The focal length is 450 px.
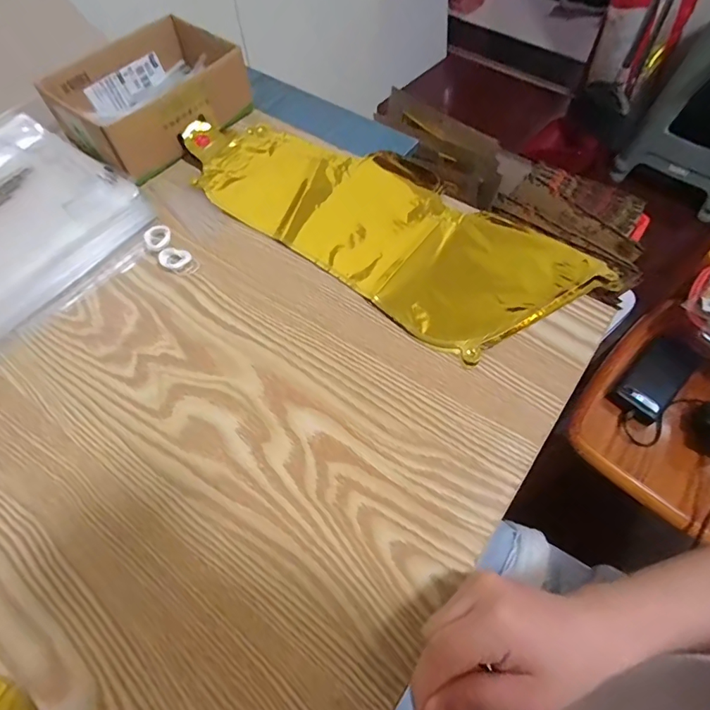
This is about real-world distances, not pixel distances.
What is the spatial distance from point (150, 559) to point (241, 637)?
0.267ft

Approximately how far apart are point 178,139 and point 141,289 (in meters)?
0.19

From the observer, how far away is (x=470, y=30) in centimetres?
229.7

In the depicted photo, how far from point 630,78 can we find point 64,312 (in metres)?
1.78

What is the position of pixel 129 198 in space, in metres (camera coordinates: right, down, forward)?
(-0.236, -0.164, 0.476)

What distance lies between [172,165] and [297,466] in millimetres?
381

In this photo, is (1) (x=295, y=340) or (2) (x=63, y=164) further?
(2) (x=63, y=164)

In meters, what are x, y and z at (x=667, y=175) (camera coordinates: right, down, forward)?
(1.108, -0.636, 1.608)

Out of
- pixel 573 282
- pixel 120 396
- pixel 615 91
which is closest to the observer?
pixel 120 396

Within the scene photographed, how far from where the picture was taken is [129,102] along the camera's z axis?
0.55 metres

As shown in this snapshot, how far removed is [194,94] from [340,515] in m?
0.46

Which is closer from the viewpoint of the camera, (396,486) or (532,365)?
(396,486)

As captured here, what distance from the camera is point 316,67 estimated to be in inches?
60.07

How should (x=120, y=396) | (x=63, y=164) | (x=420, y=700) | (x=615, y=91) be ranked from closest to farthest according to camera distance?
(x=420, y=700)
(x=120, y=396)
(x=63, y=164)
(x=615, y=91)

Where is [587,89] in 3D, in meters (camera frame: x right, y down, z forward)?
(0.830, -0.948, 1.616)

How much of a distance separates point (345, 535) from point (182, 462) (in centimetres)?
13.5

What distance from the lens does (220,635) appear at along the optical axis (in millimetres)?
287

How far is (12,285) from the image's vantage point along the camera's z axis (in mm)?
426

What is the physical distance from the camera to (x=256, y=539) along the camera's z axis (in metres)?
0.31

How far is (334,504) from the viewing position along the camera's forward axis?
324 mm

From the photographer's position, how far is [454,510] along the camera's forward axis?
0.32m

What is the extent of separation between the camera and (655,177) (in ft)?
5.35
